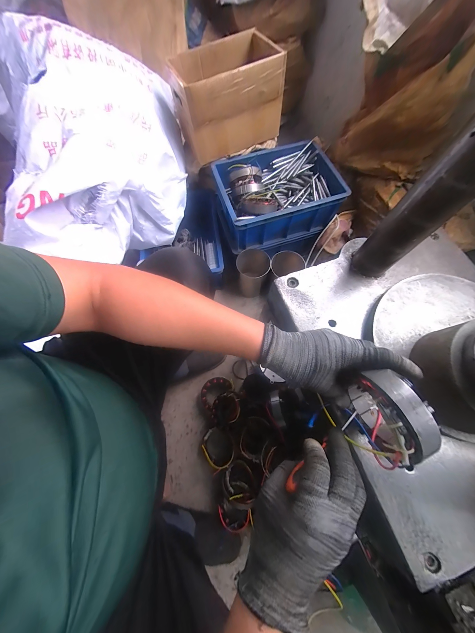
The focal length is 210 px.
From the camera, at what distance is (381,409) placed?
22.5cm

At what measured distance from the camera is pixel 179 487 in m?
0.66

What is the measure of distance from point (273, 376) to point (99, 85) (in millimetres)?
983

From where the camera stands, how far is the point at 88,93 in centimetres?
58.4

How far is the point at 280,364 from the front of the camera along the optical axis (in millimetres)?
272

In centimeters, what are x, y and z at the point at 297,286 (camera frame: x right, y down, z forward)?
(11.3, -5.7, 39.7)

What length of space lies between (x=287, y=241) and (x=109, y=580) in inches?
35.37

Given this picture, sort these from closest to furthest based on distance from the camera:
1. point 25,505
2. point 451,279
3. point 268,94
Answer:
point 25,505 → point 451,279 → point 268,94

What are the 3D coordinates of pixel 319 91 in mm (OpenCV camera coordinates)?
(429, -1179, 1105)

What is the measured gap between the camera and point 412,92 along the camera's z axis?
58.1 cm

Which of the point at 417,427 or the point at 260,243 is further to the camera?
the point at 260,243

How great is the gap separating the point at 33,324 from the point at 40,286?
38 millimetres

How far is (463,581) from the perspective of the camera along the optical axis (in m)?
0.33

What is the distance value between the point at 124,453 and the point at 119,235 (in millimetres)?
651

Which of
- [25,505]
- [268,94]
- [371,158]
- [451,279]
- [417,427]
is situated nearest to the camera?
[25,505]

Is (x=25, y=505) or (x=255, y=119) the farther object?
(x=255, y=119)

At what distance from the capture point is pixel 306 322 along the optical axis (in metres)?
0.37

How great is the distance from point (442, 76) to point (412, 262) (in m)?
0.55

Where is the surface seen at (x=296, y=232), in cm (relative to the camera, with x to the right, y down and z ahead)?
(22.4, -31.7, 80.0)

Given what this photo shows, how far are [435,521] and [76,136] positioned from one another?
1038mm

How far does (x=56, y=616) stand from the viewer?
0.550 ft

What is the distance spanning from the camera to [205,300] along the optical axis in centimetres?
30.1
